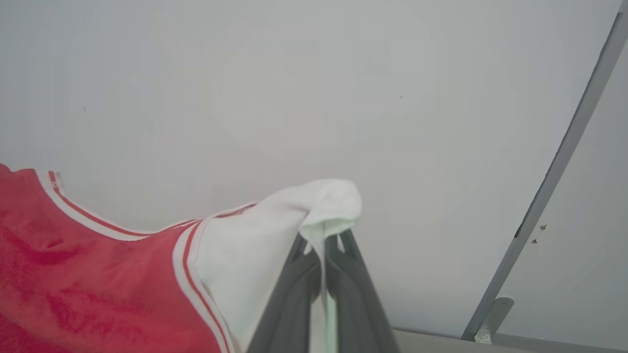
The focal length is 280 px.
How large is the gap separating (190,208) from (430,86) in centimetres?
50.0

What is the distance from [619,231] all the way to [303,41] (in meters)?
0.68

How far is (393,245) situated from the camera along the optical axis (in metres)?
0.54

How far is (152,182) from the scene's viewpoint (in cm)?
56.1

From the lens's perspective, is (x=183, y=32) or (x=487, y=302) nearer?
(x=183, y=32)

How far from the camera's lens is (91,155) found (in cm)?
55.3

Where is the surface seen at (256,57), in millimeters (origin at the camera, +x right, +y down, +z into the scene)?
(-84, -174, 402)

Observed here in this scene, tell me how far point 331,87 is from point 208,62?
191 millimetres

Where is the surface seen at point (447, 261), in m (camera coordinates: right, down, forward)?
(0.258, 0.164, 0.536)

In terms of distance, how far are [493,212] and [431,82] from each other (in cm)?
25.3

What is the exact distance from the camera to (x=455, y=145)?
41.8 cm

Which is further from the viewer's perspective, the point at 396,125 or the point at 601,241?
the point at 601,241

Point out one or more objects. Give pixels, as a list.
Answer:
- garment (72, 282)

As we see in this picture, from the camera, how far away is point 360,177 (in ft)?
1.55

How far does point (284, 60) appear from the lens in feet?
1.30

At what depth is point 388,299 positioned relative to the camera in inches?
24.18

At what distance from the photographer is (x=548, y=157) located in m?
0.40
